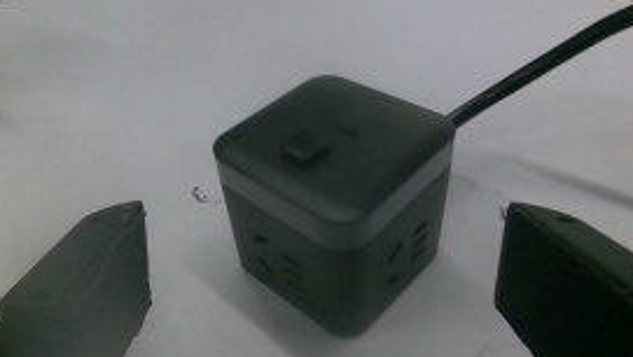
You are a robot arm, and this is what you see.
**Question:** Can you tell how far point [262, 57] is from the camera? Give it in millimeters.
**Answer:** approx. 325 millimeters

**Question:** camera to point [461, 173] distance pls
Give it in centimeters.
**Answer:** approx. 22.8 centimeters

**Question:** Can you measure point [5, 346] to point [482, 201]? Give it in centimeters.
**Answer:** approx. 18.8 centimeters

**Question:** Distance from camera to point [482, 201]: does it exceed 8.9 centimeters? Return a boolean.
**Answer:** true

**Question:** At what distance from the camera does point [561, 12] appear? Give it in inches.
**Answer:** approx. 13.3 inches

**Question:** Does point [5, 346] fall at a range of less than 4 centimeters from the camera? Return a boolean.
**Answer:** false

